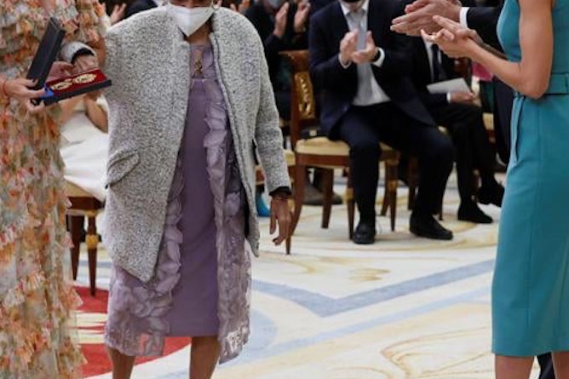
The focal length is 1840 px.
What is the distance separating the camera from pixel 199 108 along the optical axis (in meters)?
5.41

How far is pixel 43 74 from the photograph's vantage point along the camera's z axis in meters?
4.99

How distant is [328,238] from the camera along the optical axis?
33.0ft

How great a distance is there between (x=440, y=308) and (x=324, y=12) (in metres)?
2.67

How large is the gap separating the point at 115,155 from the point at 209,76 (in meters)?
0.36

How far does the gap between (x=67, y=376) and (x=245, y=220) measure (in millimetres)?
703

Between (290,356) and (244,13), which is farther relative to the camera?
(244,13)

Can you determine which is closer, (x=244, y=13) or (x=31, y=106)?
(x=31, y=106)

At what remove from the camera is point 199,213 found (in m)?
5.42

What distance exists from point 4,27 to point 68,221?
3.32 metres

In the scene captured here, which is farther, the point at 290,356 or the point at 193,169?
the point at 290,356

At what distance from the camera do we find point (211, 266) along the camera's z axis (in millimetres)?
5425

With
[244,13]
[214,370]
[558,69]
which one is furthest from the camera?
[244,13]

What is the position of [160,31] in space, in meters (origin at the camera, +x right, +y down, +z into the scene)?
(-0.36, -0.47, 5.40)

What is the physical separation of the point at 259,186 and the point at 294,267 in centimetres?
180

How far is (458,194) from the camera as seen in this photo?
38.2 ft

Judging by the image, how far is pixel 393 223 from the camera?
33.8ft

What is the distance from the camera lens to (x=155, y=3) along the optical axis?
10781 millimetres

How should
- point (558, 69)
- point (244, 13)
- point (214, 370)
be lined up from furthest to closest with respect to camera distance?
point (244, 13) > point (214, 370) > point (558, 69)

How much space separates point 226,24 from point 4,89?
0.74m

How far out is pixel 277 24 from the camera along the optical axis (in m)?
11.4

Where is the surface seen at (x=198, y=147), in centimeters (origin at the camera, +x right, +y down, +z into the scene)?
(-25, -12, 541)

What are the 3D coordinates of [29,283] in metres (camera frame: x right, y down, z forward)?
(-0.71, 0.26, 5.16)
